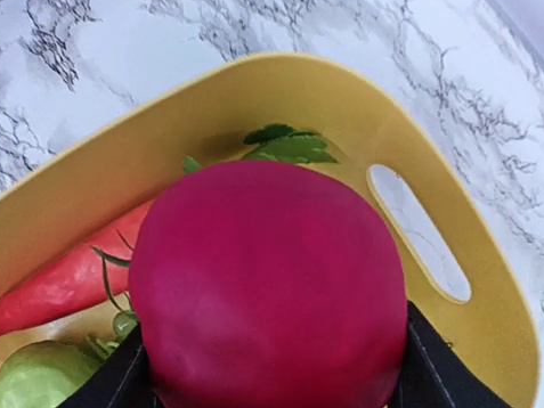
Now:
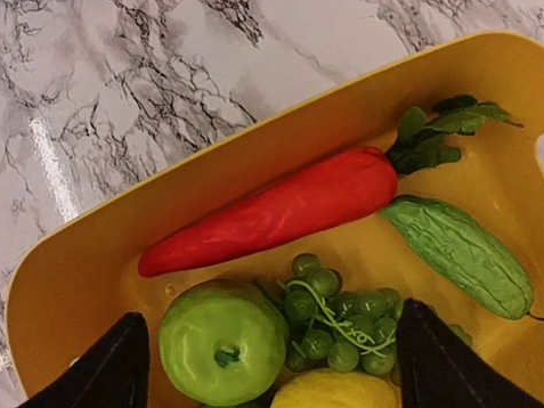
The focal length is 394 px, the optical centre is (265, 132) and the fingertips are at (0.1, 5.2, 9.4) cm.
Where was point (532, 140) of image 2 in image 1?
[363, 172]
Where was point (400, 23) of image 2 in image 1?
[226, 41]
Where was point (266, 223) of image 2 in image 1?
[75, 285]
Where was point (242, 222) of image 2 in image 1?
[55, 284]
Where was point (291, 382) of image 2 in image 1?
out of view
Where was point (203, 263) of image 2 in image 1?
[32, 324]
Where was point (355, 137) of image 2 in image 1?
[160, 182]
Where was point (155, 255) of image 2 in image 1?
out of view
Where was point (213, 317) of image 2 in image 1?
[23, 384]
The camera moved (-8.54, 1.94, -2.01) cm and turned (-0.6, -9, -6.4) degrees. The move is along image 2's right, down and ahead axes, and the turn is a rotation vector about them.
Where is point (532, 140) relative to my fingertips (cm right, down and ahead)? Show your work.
Same point in image 1: (363, 172)
Lens distortion: too large to triangulate
Depth: about 19.7 cm
Right of the camera: about 15.9 cm
Down from the camera: about 0.5 cm
Offset = (right, down, depth) - fingertips = (15.9, 0.5, 19.7) - (0.1, 5.2, 9.4) = (15.8, -4.7, 10.3) cm
If I closed now, would that point be between the fingertips? no
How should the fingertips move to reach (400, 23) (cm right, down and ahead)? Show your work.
Same point in image 1: (226, 41)
Lens distortion: too large to triangulate
Depth: about 29.2 cm
Right of the camera: about 10.8 cm
Down from the camera: about -8.7 cm
Offset = (right, down, depth) - fingertips = (10.8, -8.7, 29.2) - (0.1, 5.2, 9.4) = (10.7, -13.9, 19.8) cm
If I closed now, would that point be between the fingertips? no
